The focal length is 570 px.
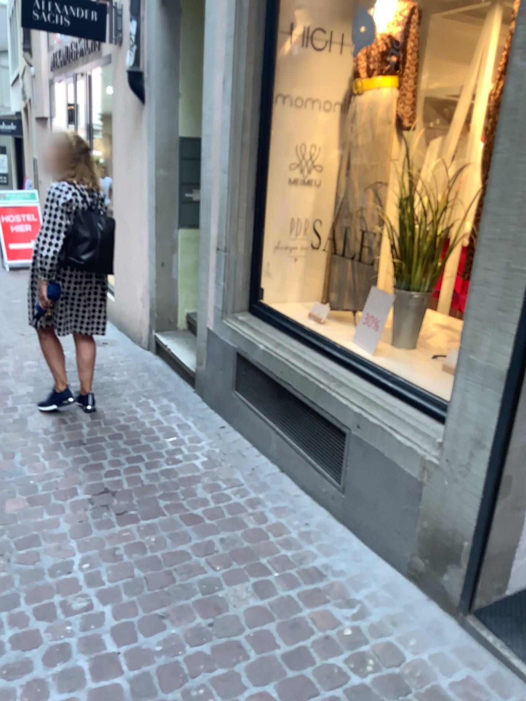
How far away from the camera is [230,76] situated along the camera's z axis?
3.01m

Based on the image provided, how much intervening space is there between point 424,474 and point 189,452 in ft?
4.84

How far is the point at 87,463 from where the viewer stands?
2.92m

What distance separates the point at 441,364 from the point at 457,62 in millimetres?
2397

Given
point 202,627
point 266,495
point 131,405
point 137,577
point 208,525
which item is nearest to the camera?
point 202,627

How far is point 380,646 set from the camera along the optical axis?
1.78m

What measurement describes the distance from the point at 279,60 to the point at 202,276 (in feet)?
4.35

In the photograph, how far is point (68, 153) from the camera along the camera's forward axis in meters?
3.13

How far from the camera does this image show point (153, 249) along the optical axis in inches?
181

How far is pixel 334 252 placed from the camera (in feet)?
10.4

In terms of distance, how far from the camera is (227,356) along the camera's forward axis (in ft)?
11.1

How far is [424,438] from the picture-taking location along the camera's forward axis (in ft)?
6.57

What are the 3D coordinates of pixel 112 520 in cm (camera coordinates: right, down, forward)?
(-63, 75, 243)

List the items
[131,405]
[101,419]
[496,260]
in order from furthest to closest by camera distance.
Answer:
[131,405], [101,419], [496,260]

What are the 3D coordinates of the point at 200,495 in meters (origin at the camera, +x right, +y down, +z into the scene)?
(-0.29, 0.71, 2.65)

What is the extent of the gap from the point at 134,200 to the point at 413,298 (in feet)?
9.44

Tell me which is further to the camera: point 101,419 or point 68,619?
point 101,419

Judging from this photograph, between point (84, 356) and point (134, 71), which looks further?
point (134, 71)

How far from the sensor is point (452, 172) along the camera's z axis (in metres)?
3.54

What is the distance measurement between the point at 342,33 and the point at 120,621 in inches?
120

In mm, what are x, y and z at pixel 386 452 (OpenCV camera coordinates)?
(463, 406, 2137)

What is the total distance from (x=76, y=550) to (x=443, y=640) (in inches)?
53.6

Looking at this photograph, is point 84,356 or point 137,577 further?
point 84,356
